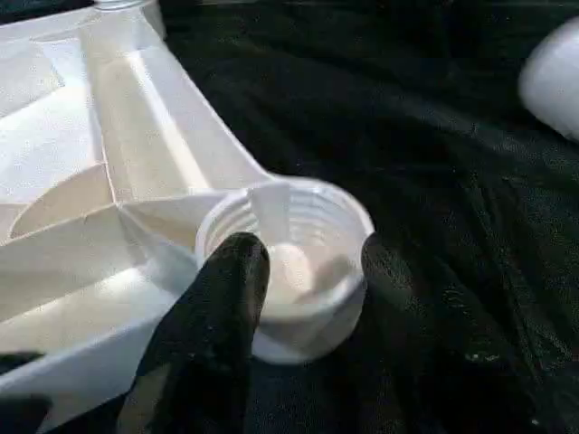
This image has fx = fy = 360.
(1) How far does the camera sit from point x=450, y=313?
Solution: about 0.073 m
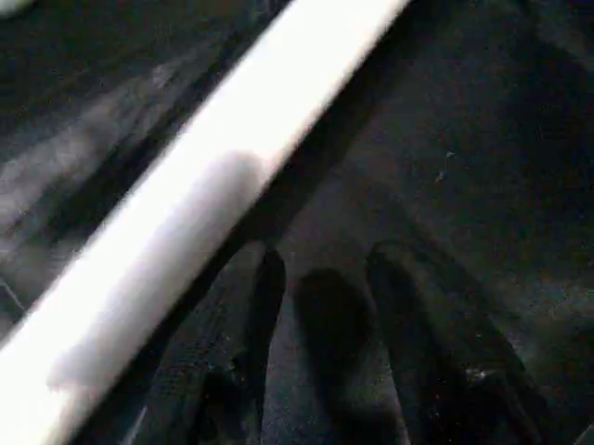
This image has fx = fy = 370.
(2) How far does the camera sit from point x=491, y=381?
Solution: about 0.058 m
